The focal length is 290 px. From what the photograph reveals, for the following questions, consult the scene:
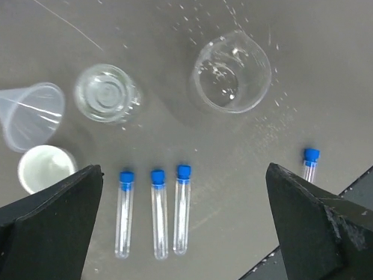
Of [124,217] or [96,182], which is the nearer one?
[96,182]

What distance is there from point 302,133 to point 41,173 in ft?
0.82

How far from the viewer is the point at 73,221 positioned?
0.11m

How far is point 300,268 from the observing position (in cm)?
10.6

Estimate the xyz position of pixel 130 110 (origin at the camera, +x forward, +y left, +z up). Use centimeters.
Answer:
(28.1, 5.4, 2.8)

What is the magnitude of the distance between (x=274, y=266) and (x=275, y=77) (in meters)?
0.19

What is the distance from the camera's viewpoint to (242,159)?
29.3 centimetres

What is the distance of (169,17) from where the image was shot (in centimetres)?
27.8

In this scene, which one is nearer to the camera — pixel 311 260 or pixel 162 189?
pixel 311 260

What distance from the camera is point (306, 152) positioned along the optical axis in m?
0.29

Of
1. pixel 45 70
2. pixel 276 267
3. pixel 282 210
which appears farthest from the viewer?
pixel 276 267

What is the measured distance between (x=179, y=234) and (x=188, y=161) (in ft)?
0.24

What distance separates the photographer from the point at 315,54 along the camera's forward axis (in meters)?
0.29

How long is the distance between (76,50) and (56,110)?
61mm

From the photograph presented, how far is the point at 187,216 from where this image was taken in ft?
0.96

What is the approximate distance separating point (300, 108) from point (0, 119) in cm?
29.3

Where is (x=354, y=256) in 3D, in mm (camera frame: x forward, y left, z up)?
(72, -41, -28)

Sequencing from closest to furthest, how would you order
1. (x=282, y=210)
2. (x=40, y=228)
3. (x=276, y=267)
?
1. (x=40, y=228)
2. (x=282, y=210)
3. (x=276, y=267)

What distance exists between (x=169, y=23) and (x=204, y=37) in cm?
3.6

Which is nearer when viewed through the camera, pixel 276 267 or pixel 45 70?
pixel 45 70

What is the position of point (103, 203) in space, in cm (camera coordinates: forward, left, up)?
(28.5, 8.1, -6.2)

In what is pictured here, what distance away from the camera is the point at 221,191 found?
0.29 metres

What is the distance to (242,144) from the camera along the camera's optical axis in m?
0.29
